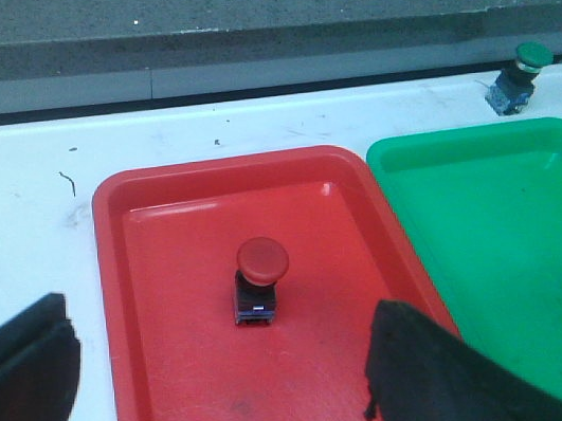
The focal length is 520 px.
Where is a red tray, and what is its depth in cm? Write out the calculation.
Pixel: (228, 406)
Opposite edges: (110, 347), (444, 309)
Size in pixels = √((444 − 110)² + (347 − 309)²) = 336 px
True size ≈ 25.8 cm
Depth = focal length × true size ÷ size in pixels = 520 × 25.8 ÷ 336 = 39.9 cm
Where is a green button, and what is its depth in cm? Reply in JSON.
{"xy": [531, 53], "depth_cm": 56.9}
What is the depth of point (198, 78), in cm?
56.3
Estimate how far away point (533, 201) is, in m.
0.53
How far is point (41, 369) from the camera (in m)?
0.09
